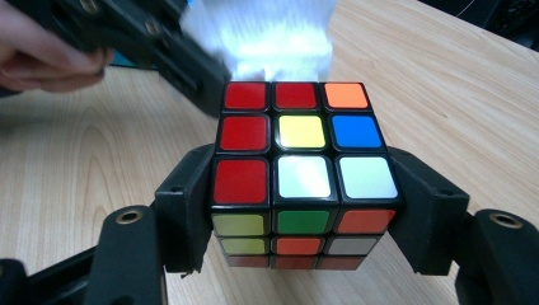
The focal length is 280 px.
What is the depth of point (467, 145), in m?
0.22
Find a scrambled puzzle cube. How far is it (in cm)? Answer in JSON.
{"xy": [305, 195], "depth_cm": 7.0}
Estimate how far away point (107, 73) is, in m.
0.29
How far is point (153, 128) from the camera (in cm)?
23.3
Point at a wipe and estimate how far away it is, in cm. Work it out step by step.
Location: (266, 37)
Opposite edges: (195, 40), (329, 40)
Size in pixels = 329 − 195 = 134 px
Actual size ≈ 5.8 cm
Depth = focal length × actual size / size in pixels = 280 × 5.8 / 134 = 12.1 cm
